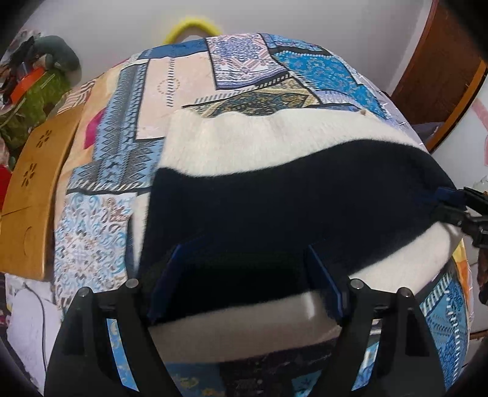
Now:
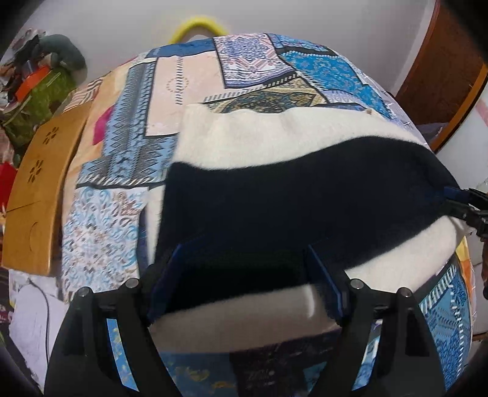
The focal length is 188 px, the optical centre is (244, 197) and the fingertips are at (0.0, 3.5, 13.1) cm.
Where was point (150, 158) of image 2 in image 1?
[139, 162]
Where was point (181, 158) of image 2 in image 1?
[167, 163]
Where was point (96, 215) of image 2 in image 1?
[86, 221]
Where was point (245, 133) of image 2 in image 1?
[234, 135]
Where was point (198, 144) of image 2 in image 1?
[185, 148]
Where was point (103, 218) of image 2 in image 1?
[93, 224]
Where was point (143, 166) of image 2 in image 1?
[133, 170]
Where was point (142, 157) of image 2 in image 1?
[132, 161]
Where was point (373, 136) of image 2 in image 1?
[366, 140]
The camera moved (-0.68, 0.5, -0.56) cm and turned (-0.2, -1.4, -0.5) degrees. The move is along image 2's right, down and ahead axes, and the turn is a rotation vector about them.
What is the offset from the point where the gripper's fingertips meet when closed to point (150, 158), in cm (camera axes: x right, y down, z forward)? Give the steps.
Match in image 1: (139, 162)
Lens distortion: too large to triangulate
Depth ≈ 25.5 cm
Right of the camera ≈ -14.3 cm
Down from the camera ≈ -5.9 cm
From the fingertips = (right, down, depth) − fingertips = (-14.3, -5.9, 25.5) − (0.0, 3.5, 13.1) = (-14.3, -9.4, 12.4) cm
Between the fingers? no
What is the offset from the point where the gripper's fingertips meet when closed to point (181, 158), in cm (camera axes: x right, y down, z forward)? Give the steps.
Match in image 1: (167, 163)
Lens distortion: too large to triangulate
Depth ≈ 14.2 cm
Right of the camera ≈ -5.1 cm
Down from the camera ≈ -3.1 cm
From the fingertips = (right, down, depth) − fingertips = (-5.1, -3.1, 14.2) − (0.0, 3.5, 13.1) = (-5.1, -6.6, 1.1) cm
Between the fingers? no
